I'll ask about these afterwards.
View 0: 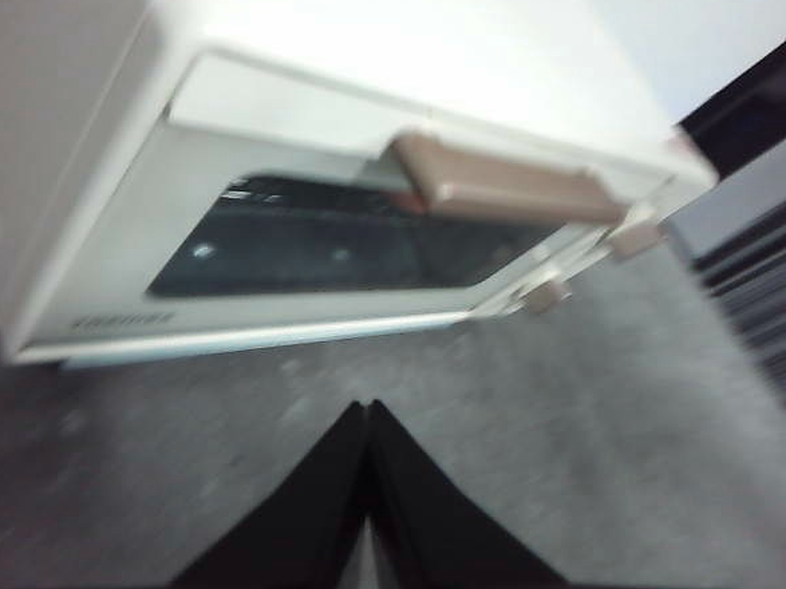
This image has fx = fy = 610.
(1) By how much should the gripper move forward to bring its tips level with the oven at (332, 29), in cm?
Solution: 7.3 cm
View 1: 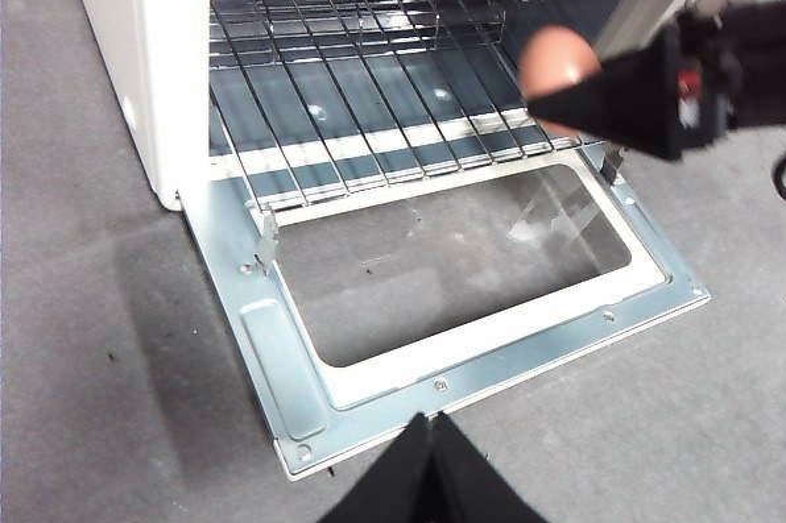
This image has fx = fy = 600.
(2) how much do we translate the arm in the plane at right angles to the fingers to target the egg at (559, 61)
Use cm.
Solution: 6.7 cm right / 7.0 cm up
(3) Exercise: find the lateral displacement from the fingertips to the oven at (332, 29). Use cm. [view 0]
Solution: 1.0 cm left
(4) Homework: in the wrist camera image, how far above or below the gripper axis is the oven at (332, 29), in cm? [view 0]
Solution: 7.4 cm up
